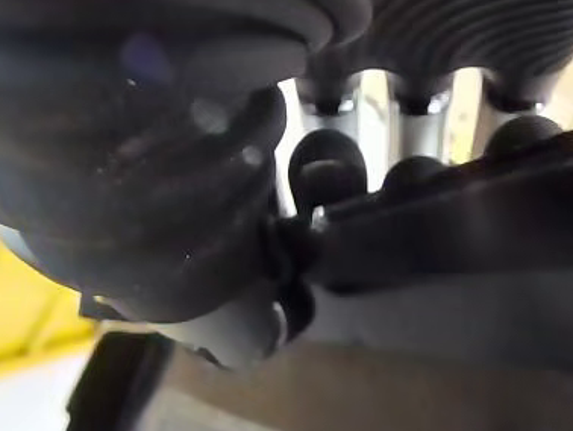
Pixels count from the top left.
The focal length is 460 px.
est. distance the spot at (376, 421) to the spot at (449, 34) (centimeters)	7.1
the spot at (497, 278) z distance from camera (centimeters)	6.6
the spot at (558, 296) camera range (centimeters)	6.1
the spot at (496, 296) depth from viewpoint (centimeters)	6.7
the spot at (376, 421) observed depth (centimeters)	8.6
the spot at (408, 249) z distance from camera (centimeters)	7.3
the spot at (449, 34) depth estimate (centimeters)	7.6
